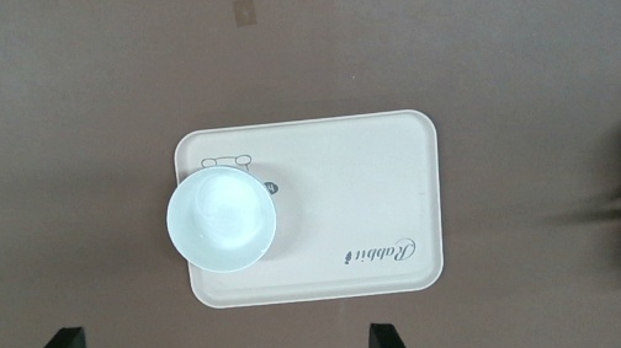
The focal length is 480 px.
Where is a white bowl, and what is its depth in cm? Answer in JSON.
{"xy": [222, 210], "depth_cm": 56.1}
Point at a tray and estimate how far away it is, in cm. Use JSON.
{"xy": [353, 180], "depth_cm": 56.6}
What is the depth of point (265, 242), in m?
0.529
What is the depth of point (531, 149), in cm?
55.9
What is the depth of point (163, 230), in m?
0.581
